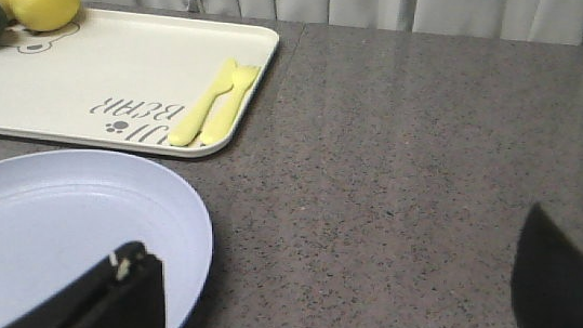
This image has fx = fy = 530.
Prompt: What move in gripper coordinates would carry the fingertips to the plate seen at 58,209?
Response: 0.198 meters left, 0.121 meters down and 0.247 meters forward

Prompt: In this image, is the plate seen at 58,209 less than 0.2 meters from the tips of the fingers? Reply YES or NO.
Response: NO

